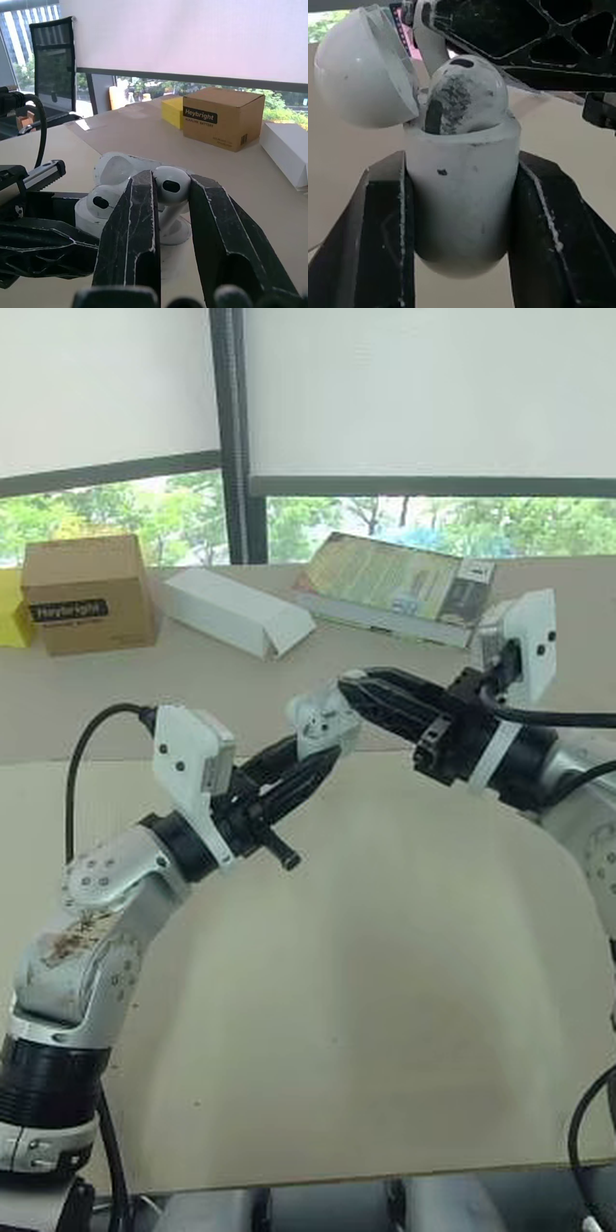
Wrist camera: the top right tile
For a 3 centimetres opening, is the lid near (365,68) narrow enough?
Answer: yep
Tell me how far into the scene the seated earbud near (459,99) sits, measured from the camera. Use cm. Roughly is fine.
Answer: approximately 8 centimetres
